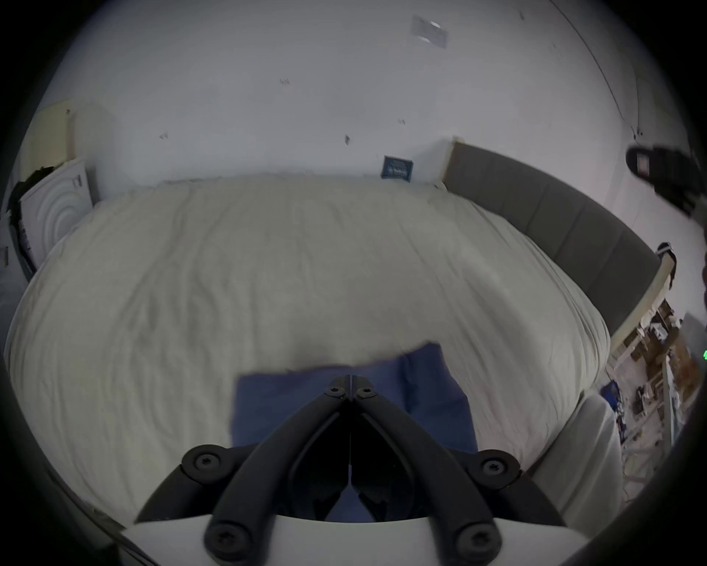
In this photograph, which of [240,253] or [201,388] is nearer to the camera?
[201,388]

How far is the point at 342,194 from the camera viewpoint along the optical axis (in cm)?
64.3

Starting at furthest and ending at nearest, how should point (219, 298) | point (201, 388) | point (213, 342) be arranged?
1. point (219, 298)
2. point (213, 342)
3. point (201, 388)

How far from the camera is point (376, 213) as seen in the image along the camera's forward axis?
0.545 m

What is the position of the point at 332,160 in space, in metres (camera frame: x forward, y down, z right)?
(0.961, -0.636, -0.111)

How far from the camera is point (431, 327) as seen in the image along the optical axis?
28.2cm

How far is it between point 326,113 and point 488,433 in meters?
1.209

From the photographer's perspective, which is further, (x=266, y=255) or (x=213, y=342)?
(x=266, y=255)

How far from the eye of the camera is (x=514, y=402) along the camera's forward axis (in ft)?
0.654

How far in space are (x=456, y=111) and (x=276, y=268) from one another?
1331mm

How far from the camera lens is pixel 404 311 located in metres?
0.298

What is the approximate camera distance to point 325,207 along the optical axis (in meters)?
0.528

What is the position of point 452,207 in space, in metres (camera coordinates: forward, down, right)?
(0.730, -0.302, 0.386)

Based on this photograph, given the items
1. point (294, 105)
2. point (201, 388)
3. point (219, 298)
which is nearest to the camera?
point (201, 388)

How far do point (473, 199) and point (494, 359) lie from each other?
856 mm

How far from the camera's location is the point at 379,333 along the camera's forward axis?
263mm

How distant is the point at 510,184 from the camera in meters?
0.630

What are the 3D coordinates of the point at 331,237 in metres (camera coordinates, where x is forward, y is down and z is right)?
(0.414, -0.095, -0.044)

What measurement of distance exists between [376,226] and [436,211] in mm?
303

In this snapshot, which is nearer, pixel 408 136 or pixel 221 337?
pixel 221 337

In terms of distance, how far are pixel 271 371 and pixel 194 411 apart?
0.317 feet

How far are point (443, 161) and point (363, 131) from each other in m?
0.516

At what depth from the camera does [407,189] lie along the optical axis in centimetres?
84.2
